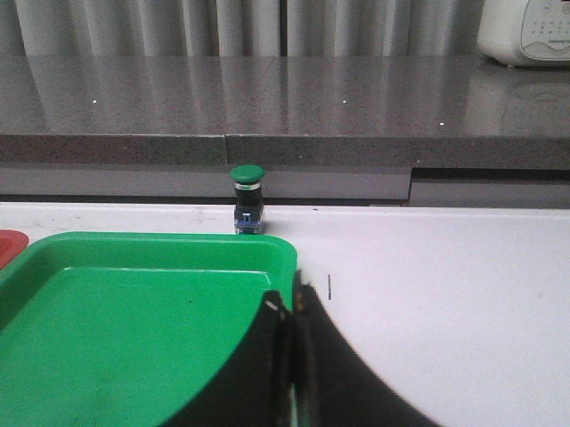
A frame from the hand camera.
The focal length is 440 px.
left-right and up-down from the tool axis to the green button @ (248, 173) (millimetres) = left 42, down 63
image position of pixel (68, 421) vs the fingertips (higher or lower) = lower
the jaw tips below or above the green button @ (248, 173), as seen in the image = below
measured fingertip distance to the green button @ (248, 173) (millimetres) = 356
